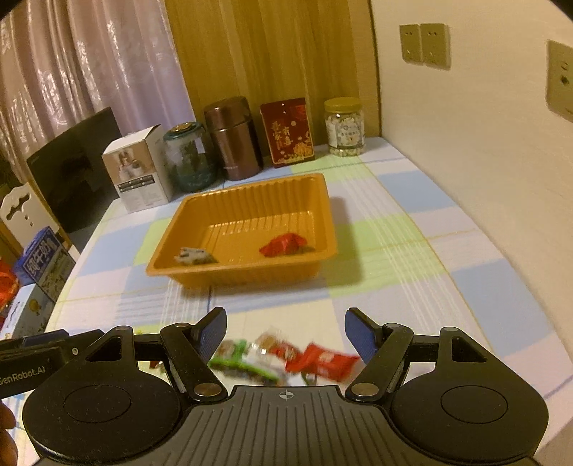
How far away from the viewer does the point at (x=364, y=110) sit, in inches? About 26.1 in.
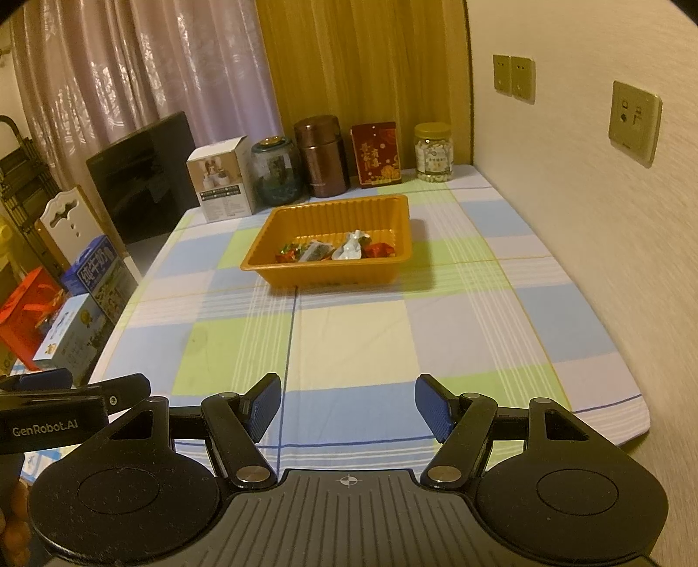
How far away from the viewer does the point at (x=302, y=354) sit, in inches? About 17.5 in.
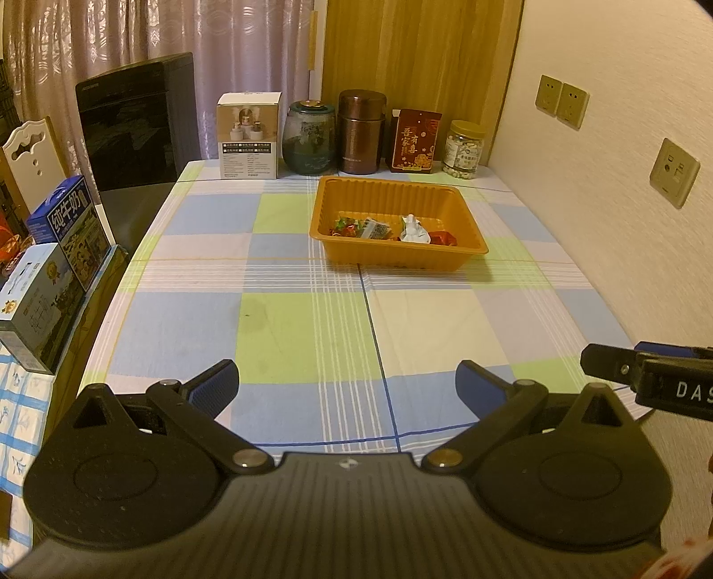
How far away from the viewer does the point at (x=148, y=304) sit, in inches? About 16.7 in.
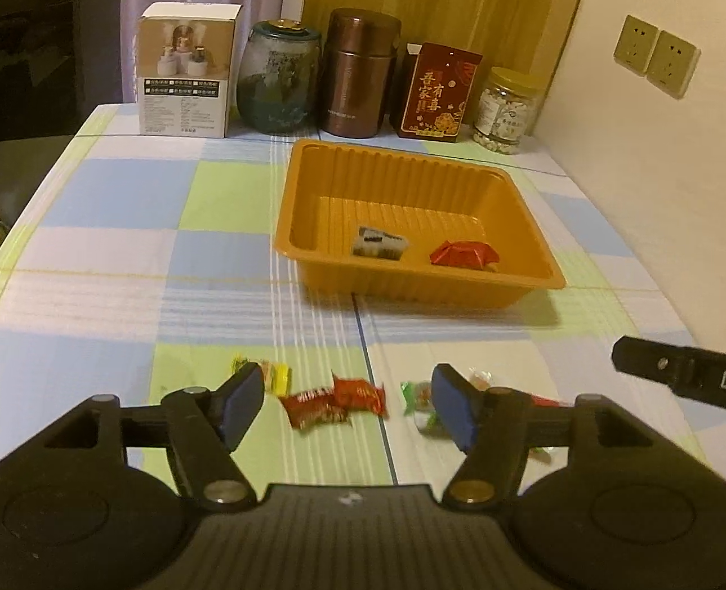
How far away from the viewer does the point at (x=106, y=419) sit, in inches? About 3.0 in.
